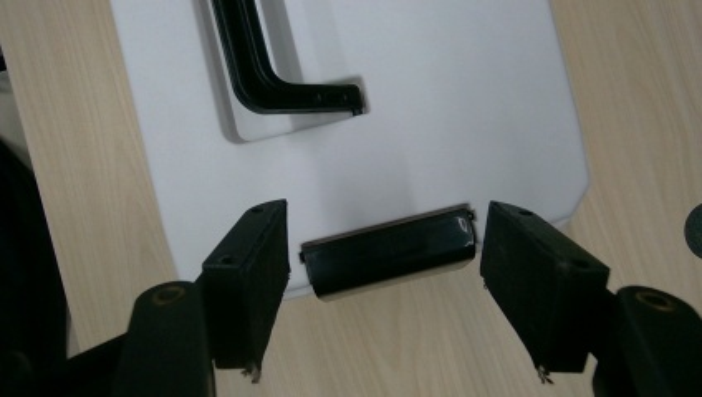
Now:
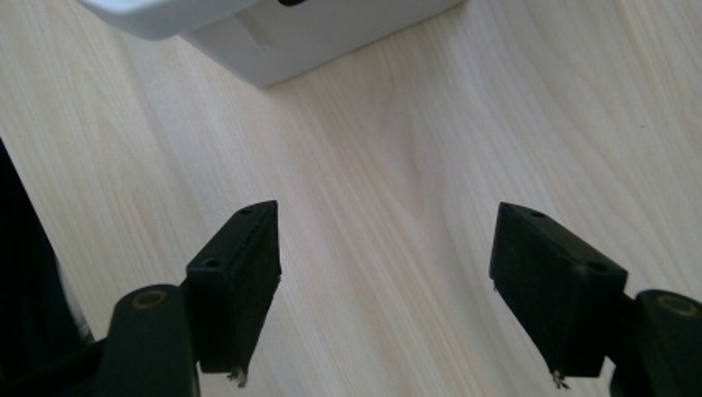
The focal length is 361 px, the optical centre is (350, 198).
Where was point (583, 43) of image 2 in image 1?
hidden
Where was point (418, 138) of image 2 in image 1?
[402, 302]
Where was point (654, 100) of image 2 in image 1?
hidden
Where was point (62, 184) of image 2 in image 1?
[99, 294]
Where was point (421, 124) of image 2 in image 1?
[406, 292]
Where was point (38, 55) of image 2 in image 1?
[100, 184]
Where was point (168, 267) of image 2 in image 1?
hidden
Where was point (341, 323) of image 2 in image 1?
out of view
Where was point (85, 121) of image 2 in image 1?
[129, 245]
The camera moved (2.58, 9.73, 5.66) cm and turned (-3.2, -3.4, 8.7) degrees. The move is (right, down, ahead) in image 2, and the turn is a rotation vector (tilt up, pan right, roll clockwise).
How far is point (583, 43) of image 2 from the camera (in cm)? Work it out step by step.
Match in image 1: hidden, so can't triangulate
Depth ≈ 22.4 cm
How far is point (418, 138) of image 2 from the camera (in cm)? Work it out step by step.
Match in image 1: (402, 302)
Lens distortion: small
With the camera's turn undone = (402, 302) rotated by (3.2, 3.4, -8.7) degrees = (437, 271)
Shift in y = 271 - 138 = 133 px
Pixels from centre = 271 - 198 = 73 px
Depth = (focal length · move down - pixels from centre · move ahead) / shift = (361 · 9.73 - 73 · 5.66) / 133 = (3512.53 - 413.18) / 133 = 3099.35 / 133 = 23.3 cm
